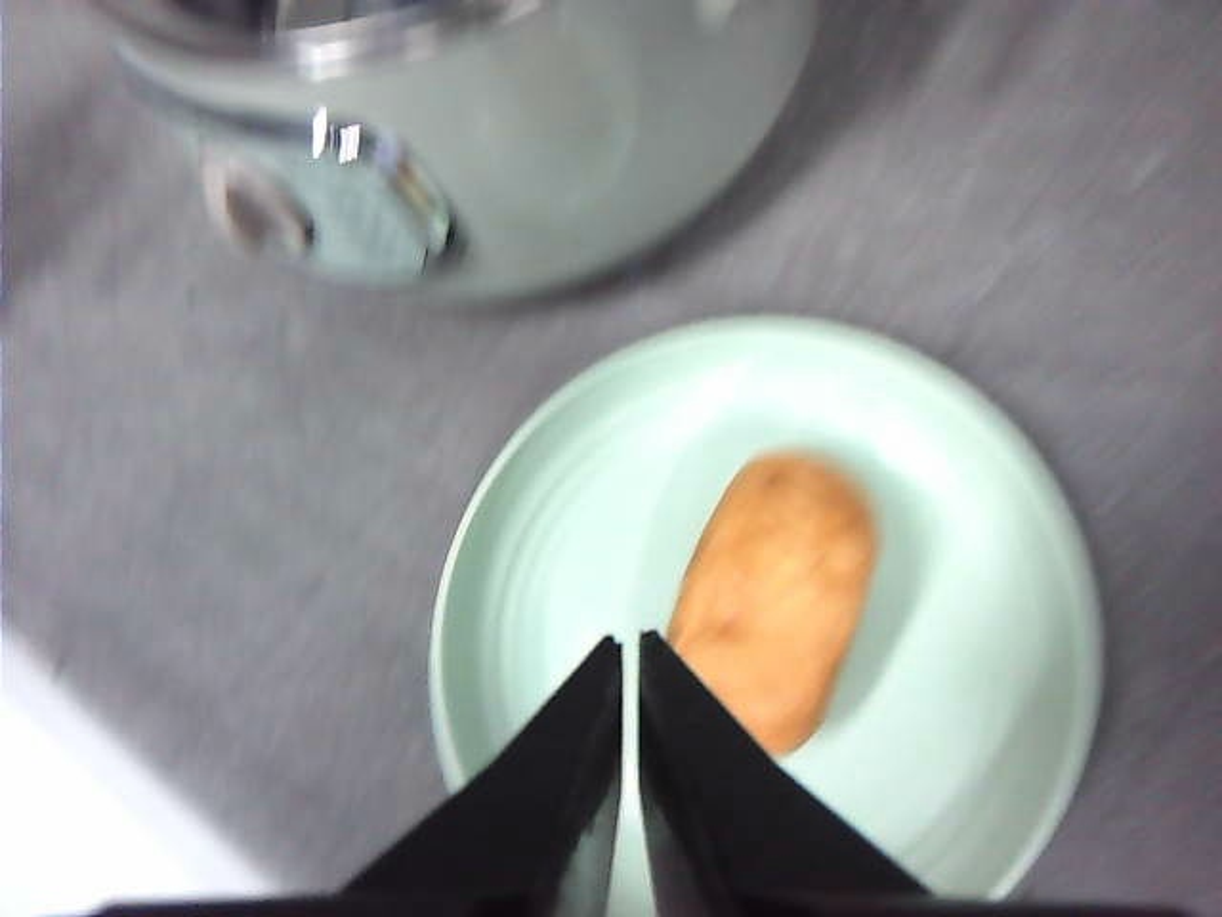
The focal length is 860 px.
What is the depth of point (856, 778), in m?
0.27
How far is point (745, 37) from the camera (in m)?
0.26
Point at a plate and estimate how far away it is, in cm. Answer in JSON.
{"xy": [951, 744], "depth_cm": 26.3}
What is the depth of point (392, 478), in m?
0.34
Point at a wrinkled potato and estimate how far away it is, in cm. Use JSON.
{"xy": [783, 562], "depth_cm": 24.0}
